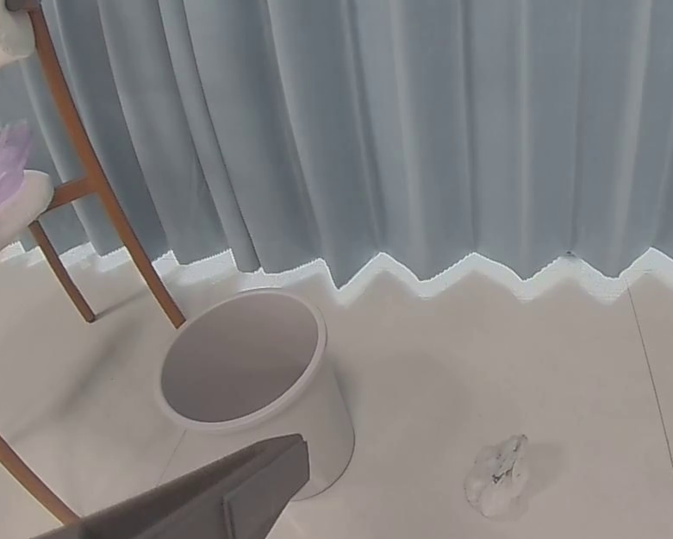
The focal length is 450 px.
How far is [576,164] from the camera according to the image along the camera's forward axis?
74.1 centimetres

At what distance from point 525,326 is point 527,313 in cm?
3.6

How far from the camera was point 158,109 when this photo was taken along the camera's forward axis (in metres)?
0.955

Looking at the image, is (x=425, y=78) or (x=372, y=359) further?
(x=372, y=359)

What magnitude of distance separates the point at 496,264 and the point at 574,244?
183mm

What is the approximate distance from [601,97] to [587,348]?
0.451 meters

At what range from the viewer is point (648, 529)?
0.445 metres

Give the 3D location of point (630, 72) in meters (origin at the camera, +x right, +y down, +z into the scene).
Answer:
(0.433, -0.309, 0.542)

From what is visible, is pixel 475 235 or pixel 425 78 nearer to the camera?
pixel 425 78

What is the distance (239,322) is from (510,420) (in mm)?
435

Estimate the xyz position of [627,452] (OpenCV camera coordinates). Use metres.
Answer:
(0.400, 0.284, 0.538)

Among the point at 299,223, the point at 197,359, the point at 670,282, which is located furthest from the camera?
the point at 299,223

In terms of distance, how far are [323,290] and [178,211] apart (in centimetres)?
39.3

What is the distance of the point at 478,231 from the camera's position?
0.920 metres

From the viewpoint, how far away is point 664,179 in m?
0.678

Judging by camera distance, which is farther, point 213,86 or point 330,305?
point 330,305

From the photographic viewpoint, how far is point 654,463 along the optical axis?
508 millimetres

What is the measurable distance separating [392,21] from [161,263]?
0.893 meters

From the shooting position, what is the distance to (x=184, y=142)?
1007 millimetres

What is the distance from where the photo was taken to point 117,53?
882 mm

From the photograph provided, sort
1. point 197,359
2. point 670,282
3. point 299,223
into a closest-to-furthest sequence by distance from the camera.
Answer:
point 197,359
point 670,282
point 299,223

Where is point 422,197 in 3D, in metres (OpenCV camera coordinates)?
(0.156, -0.133, 0.826)

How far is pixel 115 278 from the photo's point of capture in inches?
49.78
